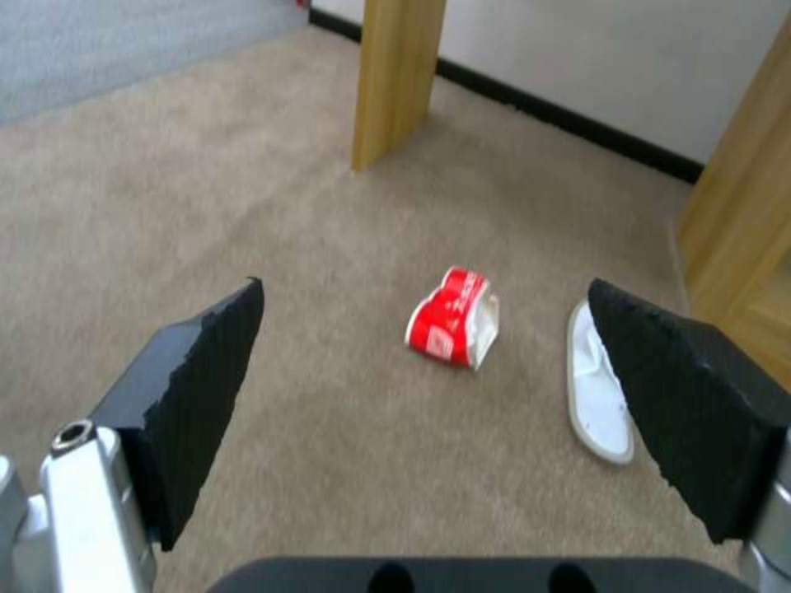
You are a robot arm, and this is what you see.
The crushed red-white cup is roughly 4.5 inches across.
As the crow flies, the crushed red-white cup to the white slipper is 8.3 inches.
